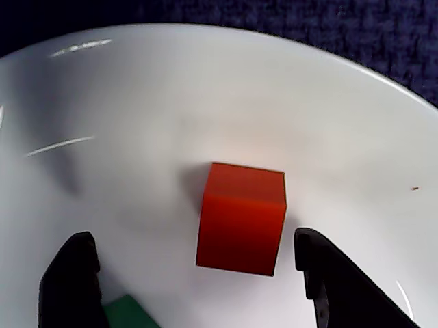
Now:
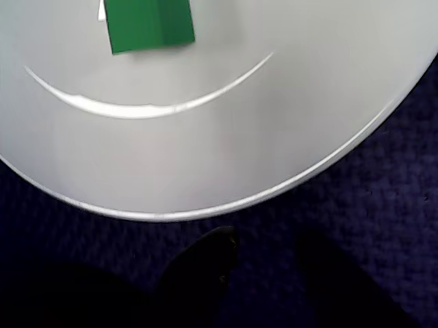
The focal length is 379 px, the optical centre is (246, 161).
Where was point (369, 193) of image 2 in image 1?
out of view
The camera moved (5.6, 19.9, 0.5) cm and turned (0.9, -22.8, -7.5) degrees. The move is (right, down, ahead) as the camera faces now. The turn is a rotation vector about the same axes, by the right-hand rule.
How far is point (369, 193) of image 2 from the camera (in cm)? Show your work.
In image 1: out of view, so can't triangulate
Depth ≈ 12.1 cm
